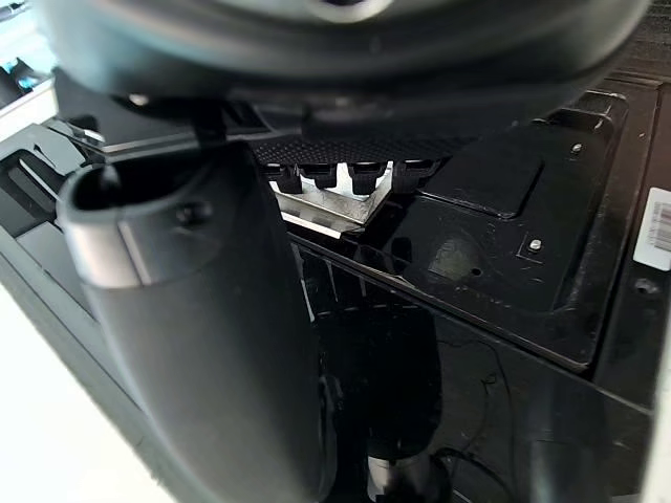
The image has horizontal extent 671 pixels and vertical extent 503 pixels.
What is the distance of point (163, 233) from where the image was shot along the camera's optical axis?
1.74 inches

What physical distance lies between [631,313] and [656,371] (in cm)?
2.6

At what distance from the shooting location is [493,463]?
112 mm

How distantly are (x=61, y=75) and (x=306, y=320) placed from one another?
6.0 centimetres

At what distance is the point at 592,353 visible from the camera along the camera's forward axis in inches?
5.16

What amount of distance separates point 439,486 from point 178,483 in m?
0.105

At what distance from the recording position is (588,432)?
115mm

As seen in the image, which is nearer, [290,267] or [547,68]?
[547,68]

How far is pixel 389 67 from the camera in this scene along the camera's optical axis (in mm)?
44

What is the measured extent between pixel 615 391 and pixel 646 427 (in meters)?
0.014

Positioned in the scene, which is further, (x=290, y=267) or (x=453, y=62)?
(x=290, y=267)

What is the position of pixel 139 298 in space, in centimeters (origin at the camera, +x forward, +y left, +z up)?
(4.6, 2.9, -0.6)

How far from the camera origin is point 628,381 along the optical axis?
122mm

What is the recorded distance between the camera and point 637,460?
0.108 meters

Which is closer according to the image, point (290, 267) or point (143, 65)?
point (143, 65)

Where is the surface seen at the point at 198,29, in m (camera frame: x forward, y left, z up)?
(0.040, 0.018, 0.029)

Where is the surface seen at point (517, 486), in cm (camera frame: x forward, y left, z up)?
(10.9, -6.1, -8.0)

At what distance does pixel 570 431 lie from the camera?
0.116 m

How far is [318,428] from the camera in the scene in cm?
7.2

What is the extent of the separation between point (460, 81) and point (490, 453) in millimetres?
124

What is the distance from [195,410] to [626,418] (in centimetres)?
14.8
